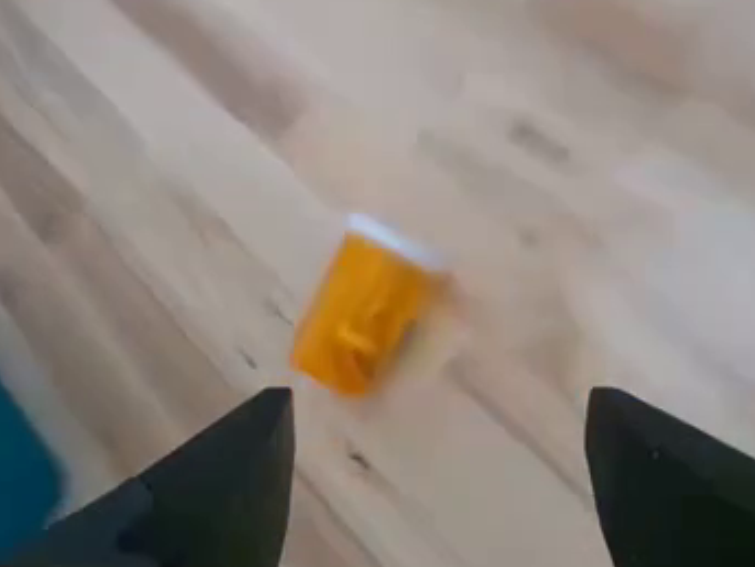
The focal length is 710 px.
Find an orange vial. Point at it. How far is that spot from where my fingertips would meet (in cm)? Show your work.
Where the fingertips would meet: at (441, 419), depth ~ 10.9 cm
Orange vial: at (376, 293), depth ~ 30.8 cm
Ahead = object depth - fingertip depth = 30.8 - 10.9 = 19.9 cm
Right of the fingertips ~ -0.9 cm
Down from the fingertips ~ -2.0 cm
Total distance = sqrt(ahead**2 + right**2 + down**2) = sqrt(19.9**2 + (-0.9)**2 + (-2.0)**2) = 20.0 cm
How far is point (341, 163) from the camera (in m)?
0.363
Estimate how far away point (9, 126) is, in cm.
49.5
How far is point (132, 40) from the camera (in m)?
0.462
